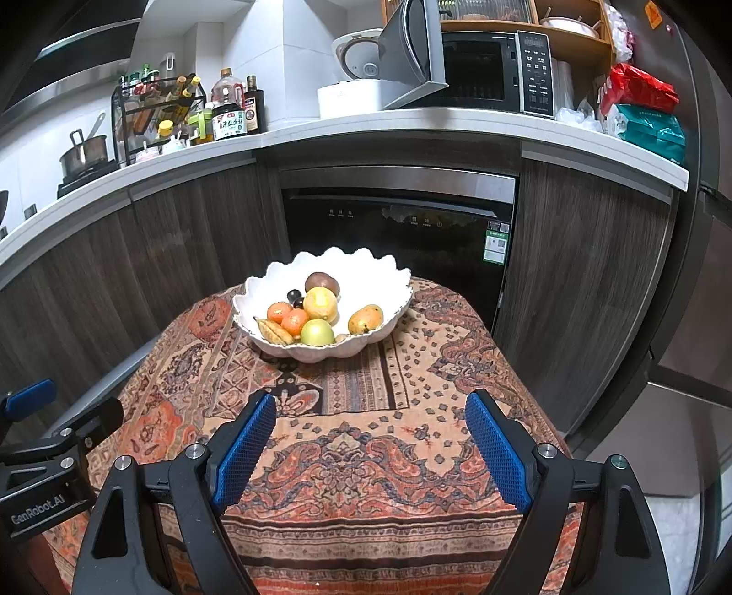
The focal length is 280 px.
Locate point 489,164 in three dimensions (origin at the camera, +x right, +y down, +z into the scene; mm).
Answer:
(217, -271, 425)

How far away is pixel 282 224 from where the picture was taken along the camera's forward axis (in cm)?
77.0

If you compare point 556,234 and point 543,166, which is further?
point 556,234

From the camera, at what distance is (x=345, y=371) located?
0.376 metres

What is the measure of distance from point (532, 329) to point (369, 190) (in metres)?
0.474

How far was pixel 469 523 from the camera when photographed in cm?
19.3

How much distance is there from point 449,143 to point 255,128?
66.1cm

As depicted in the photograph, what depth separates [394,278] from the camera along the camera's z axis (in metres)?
0.472

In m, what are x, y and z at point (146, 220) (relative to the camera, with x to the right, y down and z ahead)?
(-0.481, -0.203, 0.441)

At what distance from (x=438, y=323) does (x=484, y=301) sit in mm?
196

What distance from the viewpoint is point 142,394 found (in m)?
0.326

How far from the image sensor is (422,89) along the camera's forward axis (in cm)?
38.8

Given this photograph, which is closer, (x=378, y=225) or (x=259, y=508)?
(x=259, y=508)

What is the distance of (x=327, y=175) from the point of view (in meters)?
0.610

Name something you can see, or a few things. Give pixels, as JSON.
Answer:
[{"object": "fridge", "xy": [705, 275]}]

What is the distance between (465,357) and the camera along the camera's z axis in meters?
0.379

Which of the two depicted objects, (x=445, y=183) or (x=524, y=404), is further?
(x=445, y=183)

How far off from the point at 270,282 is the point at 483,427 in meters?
0.478
